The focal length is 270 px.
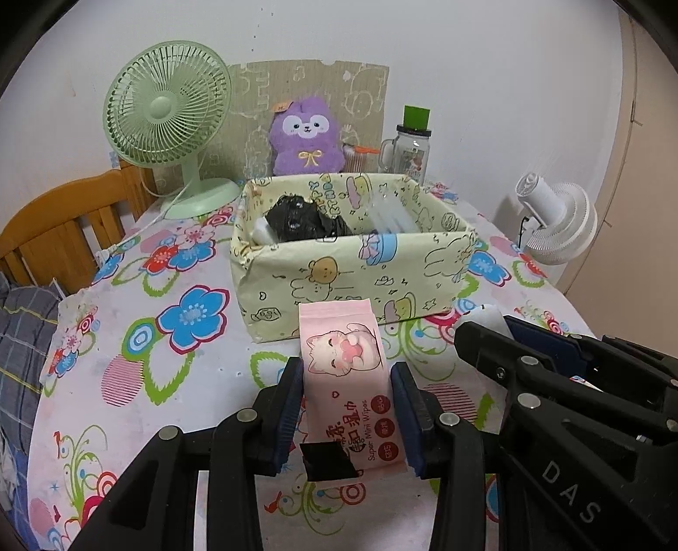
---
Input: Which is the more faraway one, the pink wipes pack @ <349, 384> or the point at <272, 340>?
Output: the point at <272, 340>
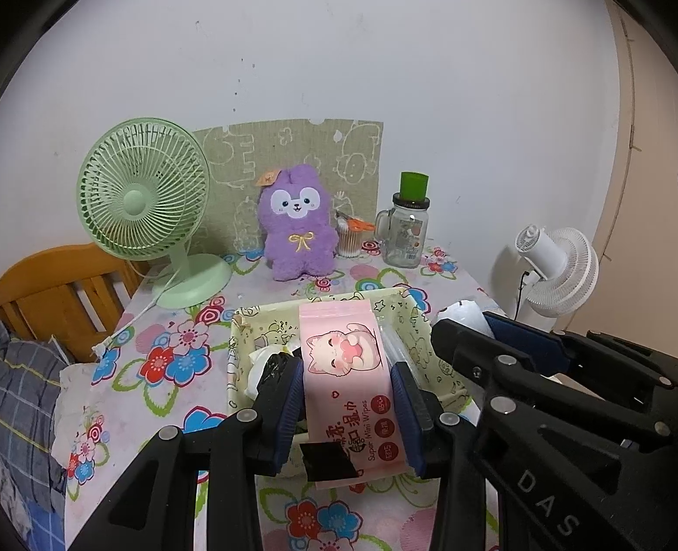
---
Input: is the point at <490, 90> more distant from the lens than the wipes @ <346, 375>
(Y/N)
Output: Y
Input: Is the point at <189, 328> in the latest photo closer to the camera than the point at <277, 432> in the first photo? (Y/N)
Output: N
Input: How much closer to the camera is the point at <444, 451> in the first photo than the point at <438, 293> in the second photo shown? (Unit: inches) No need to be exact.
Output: 16 inches
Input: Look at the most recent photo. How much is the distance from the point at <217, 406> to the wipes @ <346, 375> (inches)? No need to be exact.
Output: approx. 9 inches
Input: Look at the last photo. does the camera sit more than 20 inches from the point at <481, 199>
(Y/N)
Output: Y
